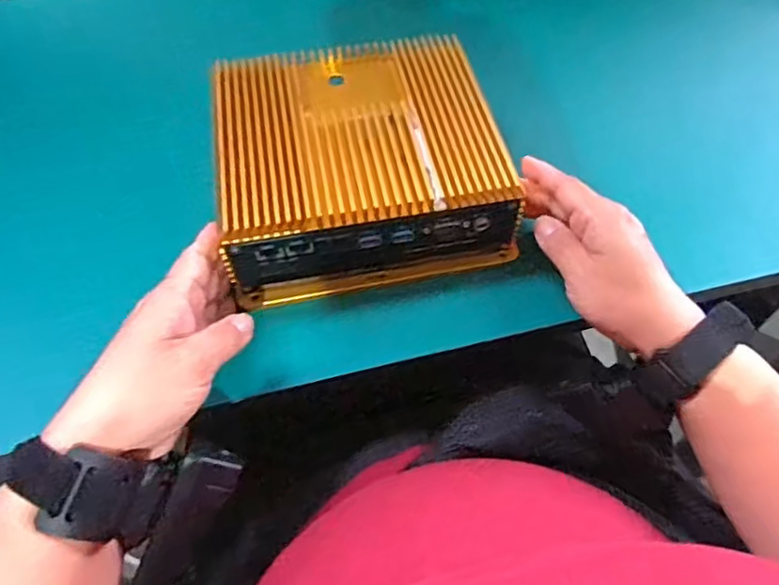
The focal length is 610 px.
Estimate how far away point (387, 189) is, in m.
0.381
